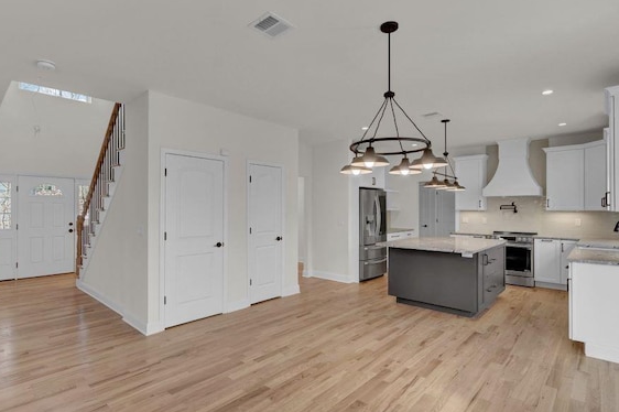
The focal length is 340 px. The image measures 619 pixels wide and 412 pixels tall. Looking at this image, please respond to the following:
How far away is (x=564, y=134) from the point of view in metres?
5.87

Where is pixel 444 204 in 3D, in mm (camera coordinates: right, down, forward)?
(3670, -42, 9042)

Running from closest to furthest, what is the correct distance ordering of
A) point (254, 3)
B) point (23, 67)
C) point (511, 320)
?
point (254, 3) < point (23, 67) < point (511, 320)

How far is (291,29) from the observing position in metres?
2.55

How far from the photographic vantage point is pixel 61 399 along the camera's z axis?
2.55 m

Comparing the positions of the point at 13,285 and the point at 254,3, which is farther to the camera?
the point at 13,285

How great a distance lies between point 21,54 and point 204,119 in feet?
6.03

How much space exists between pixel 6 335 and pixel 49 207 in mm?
4298

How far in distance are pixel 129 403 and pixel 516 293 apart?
5.68 meters

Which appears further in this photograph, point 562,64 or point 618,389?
point 562,64

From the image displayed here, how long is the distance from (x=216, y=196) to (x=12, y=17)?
8.48ft

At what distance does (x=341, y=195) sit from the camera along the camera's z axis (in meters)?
6.49

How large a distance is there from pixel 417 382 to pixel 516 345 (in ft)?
4.77

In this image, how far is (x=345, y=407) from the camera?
2.37 m

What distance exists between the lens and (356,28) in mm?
2514

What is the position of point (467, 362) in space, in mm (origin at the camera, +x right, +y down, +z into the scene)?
(1441, 1429, 3011)

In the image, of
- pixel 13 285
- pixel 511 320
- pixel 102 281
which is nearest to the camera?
pixel 511 320

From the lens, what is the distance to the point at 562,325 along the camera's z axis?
13.0ft

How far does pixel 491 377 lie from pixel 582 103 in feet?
12.0

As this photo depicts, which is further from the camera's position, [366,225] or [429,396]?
[366,225]

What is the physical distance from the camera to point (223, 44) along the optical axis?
2814 millimetres

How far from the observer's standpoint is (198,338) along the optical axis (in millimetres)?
3711

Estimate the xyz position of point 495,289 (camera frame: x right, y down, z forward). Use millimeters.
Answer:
(2683, 1202, 4776)
